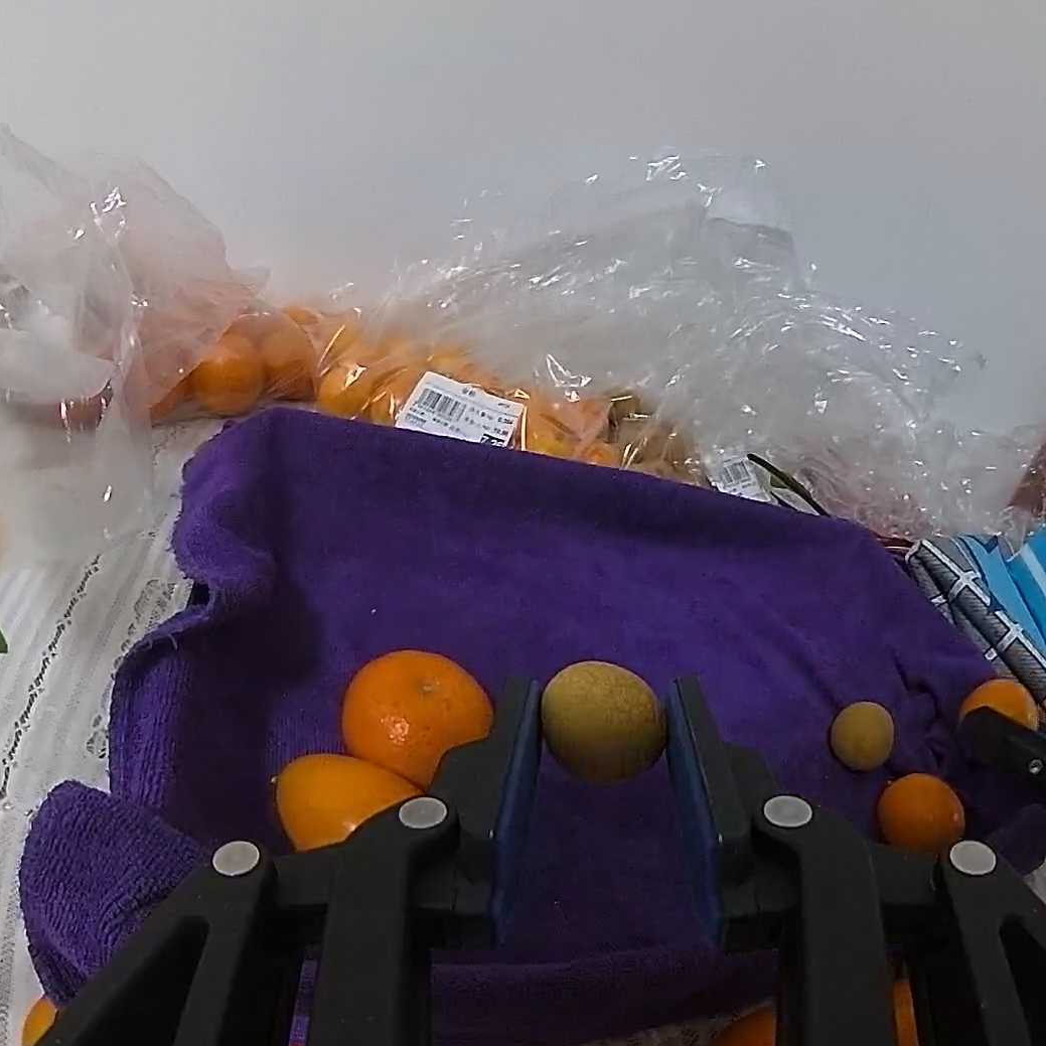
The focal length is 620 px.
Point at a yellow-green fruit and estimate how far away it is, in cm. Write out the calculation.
Location: (602, 718)
Opposite edges: (603, 662), (603, 782)
Apparent span = 782 - 662 = 120 px
True span: about 2.3 cm
Distance = focal length * true span / apparent span = 620 * 2.3 / 120 = 11.9 cm
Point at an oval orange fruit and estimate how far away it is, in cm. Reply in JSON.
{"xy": [328, 795], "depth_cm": 11.7}
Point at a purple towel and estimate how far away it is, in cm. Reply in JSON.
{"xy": [328, 545], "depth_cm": 21.4}
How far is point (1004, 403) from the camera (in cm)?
53.5
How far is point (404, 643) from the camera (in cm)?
19.6
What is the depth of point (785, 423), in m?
0.398
